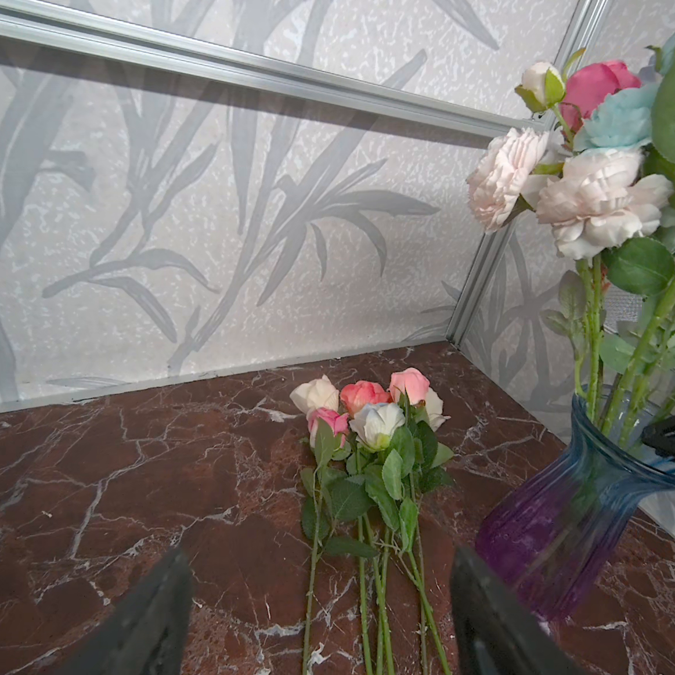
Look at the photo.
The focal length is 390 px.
1. Straight-line distance from the fingertips of the gripper to the pale blue flower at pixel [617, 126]: greater than 19 cm?
yes
2. Please indicate whether the robot's gripper is to the left or right of the vase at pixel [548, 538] in the image.
left
3. To bring the vase over to the pale blue flower, does the robot need to move it down or up in the image?
up
